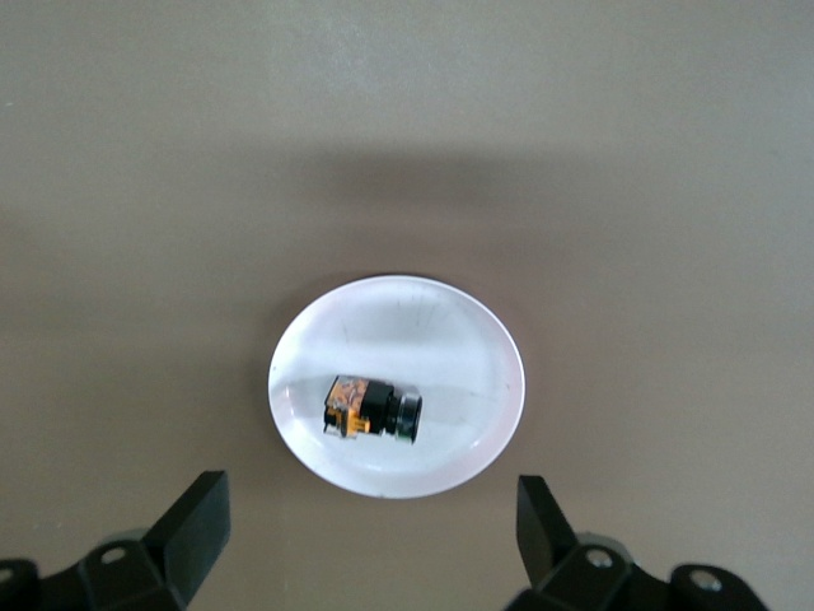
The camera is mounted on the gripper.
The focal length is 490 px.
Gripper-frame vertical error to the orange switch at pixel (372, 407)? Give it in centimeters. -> Down by 3.0cm
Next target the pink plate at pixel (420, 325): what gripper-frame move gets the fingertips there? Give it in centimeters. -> Right by 2.0cm, up by 2.5cm, forward by 19.3cm
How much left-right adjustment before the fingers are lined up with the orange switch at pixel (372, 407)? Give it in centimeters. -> Left by 1.4cm
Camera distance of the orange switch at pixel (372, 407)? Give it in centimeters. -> 34.1cm
